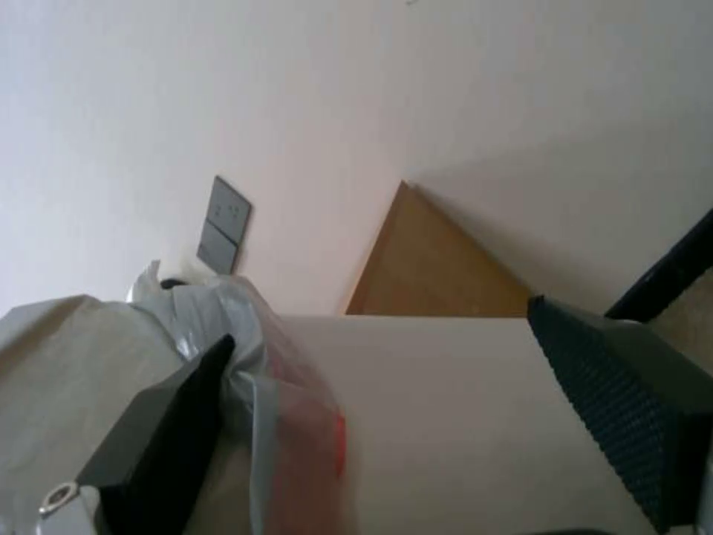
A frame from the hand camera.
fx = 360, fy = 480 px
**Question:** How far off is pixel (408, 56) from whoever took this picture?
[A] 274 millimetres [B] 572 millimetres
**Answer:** B

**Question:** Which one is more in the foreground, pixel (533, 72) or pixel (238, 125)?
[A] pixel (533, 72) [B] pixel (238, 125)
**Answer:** A

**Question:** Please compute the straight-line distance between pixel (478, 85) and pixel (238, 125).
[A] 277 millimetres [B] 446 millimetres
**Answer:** B

